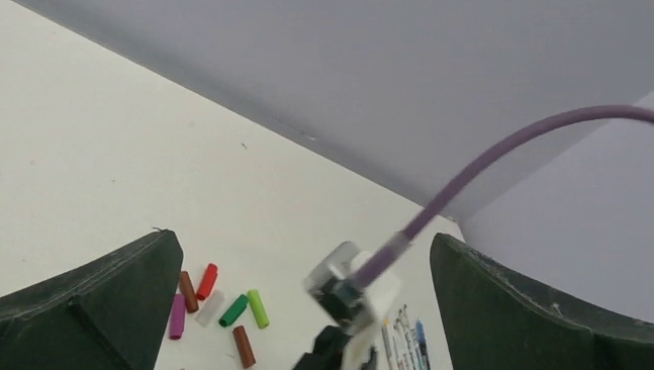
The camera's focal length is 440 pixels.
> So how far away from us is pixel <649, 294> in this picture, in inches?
around 28.1 in
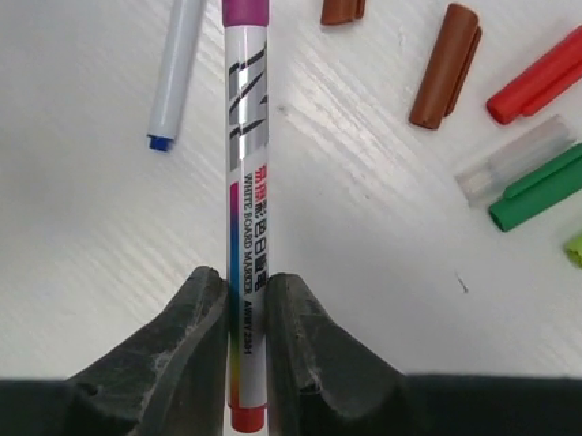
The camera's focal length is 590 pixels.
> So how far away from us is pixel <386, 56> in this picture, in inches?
around 8.3 in
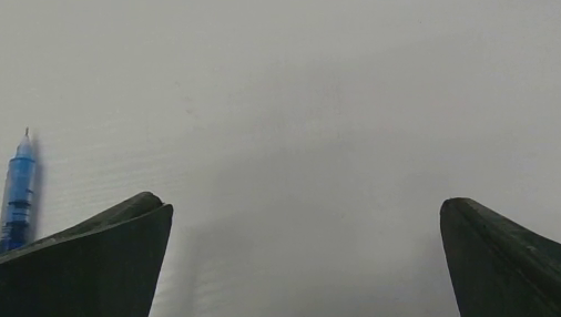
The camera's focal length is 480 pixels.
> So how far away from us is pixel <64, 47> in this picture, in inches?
around 8.5 in
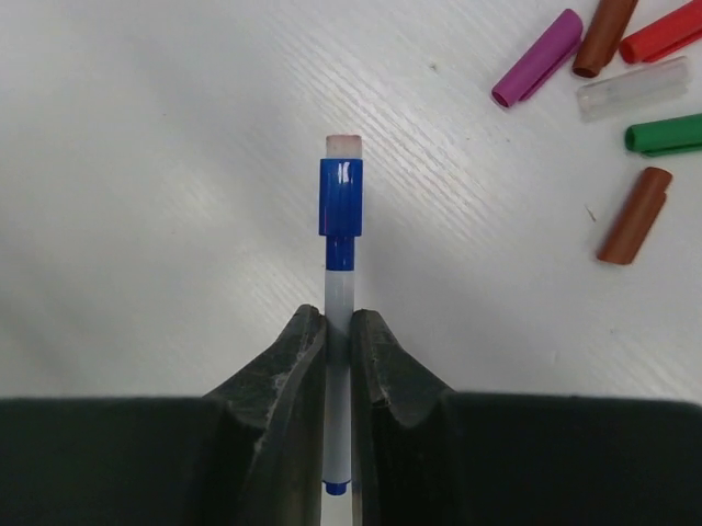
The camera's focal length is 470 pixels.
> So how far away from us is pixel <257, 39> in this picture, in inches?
around 8.1 in
